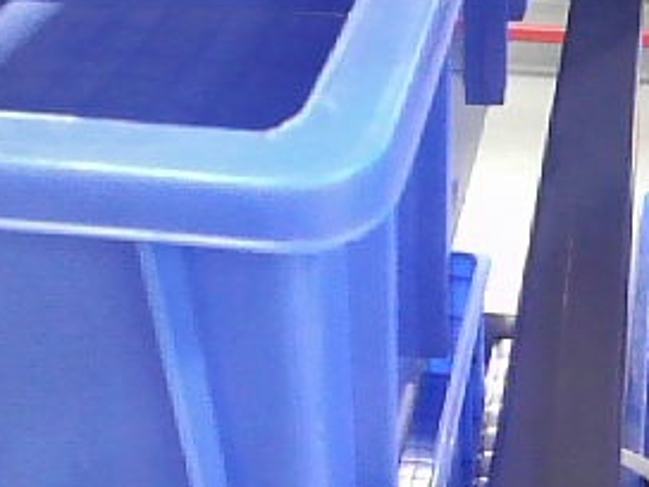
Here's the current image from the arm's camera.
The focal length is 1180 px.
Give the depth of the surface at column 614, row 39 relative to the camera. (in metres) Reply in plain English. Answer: Estimated at 0.574 m.
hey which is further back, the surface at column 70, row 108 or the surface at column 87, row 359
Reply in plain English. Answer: Farther: the surface at column 70, row 108
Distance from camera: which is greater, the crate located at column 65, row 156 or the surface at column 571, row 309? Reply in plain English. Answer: The surface at column 571, row 309 is the more distant one.
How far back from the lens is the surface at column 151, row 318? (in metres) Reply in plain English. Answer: Around 0.235 m.
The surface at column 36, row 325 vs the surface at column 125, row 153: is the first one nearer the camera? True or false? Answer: false
